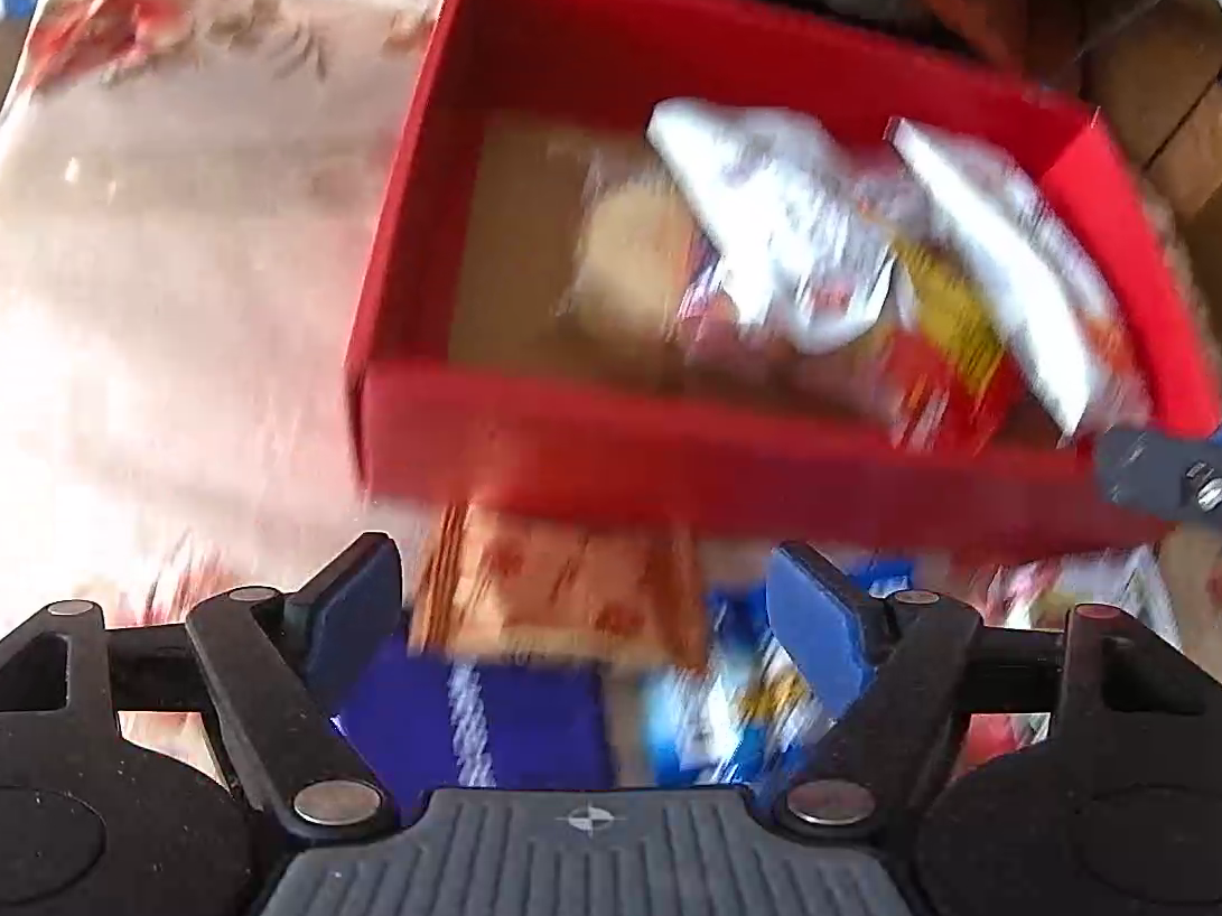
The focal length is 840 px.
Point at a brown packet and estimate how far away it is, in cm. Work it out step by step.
Location: (507, 585)
Edge pixels: (420, 577), (703, 610)
Apparent size = sqrt((703 - 420)**2 + (610 - 577)**2) = 285 px
Physical size ~ 7.7 cm
Depth = focal length * physical size / apparent size = 840 * 7.7 / 285 = 22.7 cm
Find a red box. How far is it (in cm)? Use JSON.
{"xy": [588, 48], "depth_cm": 30.5}
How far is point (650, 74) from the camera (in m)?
0.313
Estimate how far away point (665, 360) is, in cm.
24.6
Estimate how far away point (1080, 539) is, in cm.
24.4
